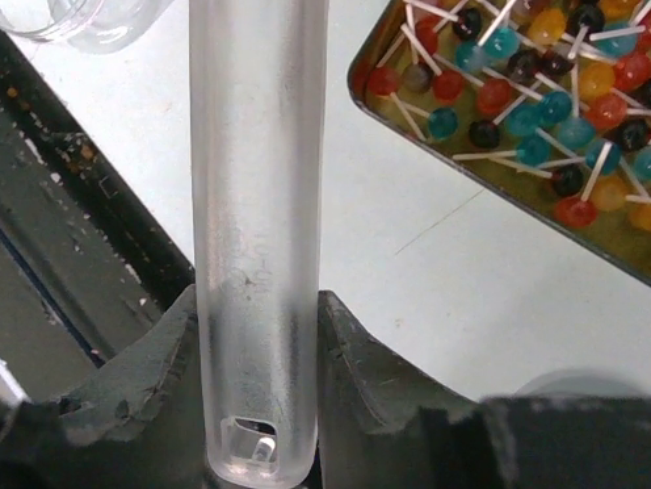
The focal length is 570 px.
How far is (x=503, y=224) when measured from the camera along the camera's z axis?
0.289 meters

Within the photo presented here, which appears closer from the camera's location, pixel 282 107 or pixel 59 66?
pixel 282 107

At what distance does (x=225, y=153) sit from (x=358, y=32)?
21.0 centimetres

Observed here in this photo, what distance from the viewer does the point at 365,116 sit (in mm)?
295

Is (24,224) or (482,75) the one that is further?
(24,224)

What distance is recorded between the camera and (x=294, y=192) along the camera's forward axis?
10.7 cm

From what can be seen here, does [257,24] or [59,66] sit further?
[59,66]

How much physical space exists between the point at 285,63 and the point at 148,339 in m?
0.056

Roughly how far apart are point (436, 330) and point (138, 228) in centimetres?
18.7

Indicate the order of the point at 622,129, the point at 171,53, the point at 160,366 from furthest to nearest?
the point at 171,53 → the point at 622,129 → the point at 160,366

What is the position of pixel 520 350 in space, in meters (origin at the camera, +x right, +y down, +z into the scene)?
(0.096, 0.052, 0.294)

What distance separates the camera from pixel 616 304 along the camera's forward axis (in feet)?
0.927

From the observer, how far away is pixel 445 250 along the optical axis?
0.970ft

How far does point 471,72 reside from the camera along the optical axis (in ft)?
0.895

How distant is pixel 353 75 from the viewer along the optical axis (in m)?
0.255

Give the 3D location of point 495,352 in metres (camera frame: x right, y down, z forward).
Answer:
(0.085, 0.054, 0.297)

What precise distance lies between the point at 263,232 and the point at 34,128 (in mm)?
305

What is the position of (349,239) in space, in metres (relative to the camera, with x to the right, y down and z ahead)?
(0.012, -0.003, 0.305)

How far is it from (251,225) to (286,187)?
0.40 inches

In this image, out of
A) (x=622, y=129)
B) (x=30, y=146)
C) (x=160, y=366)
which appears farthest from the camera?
(x=30, y=146)

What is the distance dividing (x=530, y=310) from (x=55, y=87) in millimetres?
299

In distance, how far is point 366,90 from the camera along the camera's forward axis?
0.896 ft

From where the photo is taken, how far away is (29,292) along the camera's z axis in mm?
346
